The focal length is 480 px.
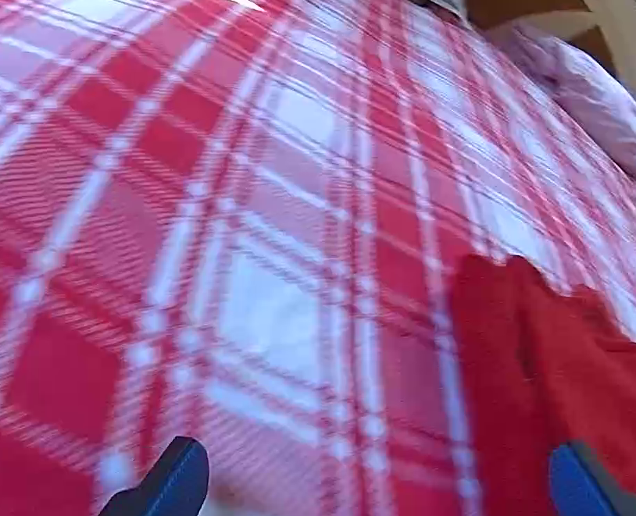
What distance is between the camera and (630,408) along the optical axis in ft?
0.700

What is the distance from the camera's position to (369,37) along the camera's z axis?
56.6 centimetres

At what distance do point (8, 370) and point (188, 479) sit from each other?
2.35 inches

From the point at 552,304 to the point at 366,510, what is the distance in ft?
0.516

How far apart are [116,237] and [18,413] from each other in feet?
0.238

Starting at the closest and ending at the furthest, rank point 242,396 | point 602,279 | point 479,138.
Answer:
1. point 242,396
2. point 602,279
3. point 479,138

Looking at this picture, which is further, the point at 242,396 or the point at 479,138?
the point at 479,138

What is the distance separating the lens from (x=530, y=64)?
117.7 cm

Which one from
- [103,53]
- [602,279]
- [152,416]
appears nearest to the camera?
[152,416]

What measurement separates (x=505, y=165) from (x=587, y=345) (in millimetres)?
254

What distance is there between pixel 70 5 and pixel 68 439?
275 mm

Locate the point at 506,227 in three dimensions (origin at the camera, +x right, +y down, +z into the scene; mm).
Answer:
(133, -24, 324)

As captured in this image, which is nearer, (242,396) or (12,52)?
(242,396)

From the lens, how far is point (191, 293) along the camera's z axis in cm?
16.0

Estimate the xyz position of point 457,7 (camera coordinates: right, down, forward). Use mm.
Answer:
(332, -650, 1072)

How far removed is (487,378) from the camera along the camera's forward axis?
0.186 metres

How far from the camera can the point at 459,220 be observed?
296mm

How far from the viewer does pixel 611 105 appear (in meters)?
1.087

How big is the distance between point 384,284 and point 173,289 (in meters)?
0.100

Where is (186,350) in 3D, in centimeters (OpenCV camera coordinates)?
(-4.1, 2.8, 14.4)

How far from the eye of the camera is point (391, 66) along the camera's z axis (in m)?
0.511

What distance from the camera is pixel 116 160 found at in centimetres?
18.3

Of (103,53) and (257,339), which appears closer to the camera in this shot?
(257,339)
